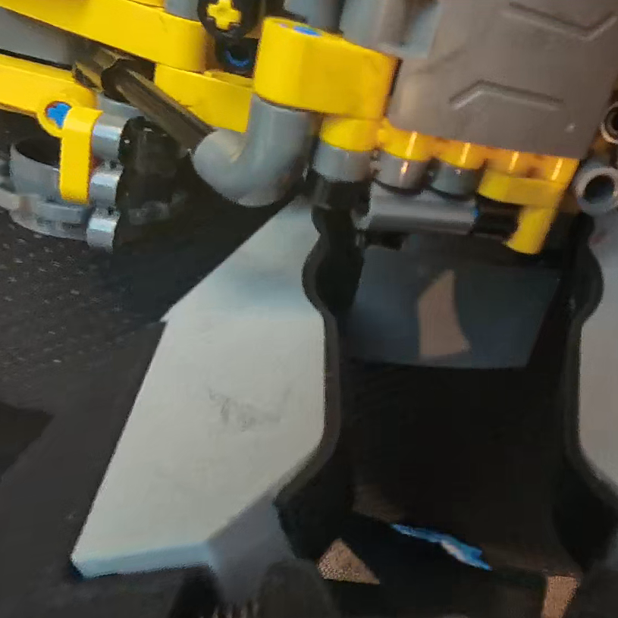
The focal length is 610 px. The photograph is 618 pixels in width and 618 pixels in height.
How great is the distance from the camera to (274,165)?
0.07 metres

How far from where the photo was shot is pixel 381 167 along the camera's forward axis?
7.7 cm

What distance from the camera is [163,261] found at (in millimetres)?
179

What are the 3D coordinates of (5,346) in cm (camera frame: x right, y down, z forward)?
(-8.1, 0.8, 20.0)

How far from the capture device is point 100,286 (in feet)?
0.61

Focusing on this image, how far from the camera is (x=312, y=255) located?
0.11 metres

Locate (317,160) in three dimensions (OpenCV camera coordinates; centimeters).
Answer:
(0.2, -1.9, 7.6)

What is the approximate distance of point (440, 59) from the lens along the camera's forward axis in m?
0.07

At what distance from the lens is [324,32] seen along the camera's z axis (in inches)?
2.67

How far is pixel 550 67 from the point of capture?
0.229 ft

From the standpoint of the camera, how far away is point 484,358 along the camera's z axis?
0.390ft
